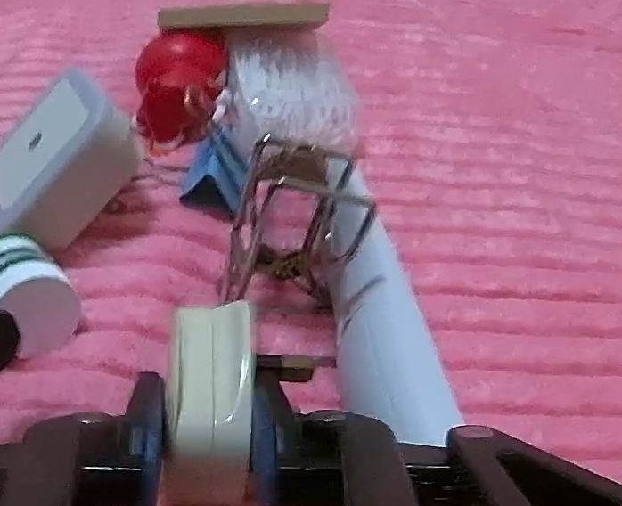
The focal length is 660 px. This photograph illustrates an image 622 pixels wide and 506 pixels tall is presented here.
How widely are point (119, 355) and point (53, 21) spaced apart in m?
0.306

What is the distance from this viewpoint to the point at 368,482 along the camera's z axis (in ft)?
0.260

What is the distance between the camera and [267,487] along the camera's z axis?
9.4 cm

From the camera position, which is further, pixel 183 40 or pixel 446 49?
pixel 446 49

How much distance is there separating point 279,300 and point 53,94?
4.86 inches

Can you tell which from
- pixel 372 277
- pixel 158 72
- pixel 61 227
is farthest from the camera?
pixel 158 72

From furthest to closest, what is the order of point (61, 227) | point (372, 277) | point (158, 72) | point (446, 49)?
point (446, 49), point (158, 72), point (61, 227), point (372, 277)

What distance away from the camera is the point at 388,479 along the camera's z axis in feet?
0.261

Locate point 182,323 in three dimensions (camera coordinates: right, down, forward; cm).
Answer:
(-2.7, 1.5, 13.8)

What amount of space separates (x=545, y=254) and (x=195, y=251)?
0.467ft

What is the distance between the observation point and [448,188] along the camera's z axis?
0.296 metres

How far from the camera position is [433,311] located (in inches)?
9.30

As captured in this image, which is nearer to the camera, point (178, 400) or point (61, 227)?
point (178, 400)

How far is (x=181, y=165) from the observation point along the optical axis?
11.35 inches

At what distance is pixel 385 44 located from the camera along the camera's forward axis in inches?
16.27

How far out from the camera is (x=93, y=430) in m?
0.092

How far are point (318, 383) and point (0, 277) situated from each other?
4.08 inches

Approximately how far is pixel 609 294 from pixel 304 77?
6.87 inches

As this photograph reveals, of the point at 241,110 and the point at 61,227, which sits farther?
the point at 241,110

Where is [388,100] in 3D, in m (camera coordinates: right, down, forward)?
(0.043, -0.081, 0.354)

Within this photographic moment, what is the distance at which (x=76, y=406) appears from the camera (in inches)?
7.29

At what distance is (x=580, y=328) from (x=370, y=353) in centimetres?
10.4

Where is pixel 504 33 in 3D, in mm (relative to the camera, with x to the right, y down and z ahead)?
(144, -155, 452)
